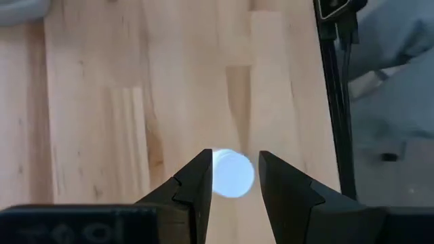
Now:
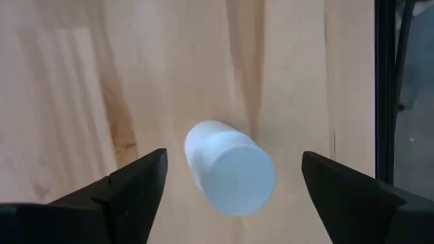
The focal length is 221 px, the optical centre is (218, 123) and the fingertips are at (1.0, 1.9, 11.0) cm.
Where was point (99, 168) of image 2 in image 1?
[137, 179]
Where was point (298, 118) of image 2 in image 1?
[276, 146]
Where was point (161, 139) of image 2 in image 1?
[180, 157]
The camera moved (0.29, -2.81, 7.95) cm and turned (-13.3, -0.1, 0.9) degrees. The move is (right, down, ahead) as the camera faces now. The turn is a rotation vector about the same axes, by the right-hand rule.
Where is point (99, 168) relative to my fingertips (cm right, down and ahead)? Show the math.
Same point in image 1: (137, 179)
Lens distortion: small
Corrected for the turn = (137, 179) rotated by (13.3, 0.1, -0.9) degrees = (140, 128)
Disparity in x = 140 - 99 = 41 px
Pixels from centre = 140 - 218 = -78 px
Depth = (focal length * move right - pixels from centre * move ahead) / disparity = (221 * 0.29 - (-78) * 7.95) / 41 = (64.09 - (-620.1)) / 41 = 684.19 / 41 = 16.7 cm
Right of the camera = (x - centre x) * depth / focal length = (99 - 218) * 16.7 / 221 = -9.0 cm
Down from the camera = (y - centre y) * depth / focal length = (168 - 123) * 16.7 / 221 = 3.4 cm
Offset = (right, down, depth) - fingertips = (-9.0, 3.4, 16.7) - (1.0, 1.9, 11.0) = (-10.0, 1.5, 5.7) cm
Between the fingers? no
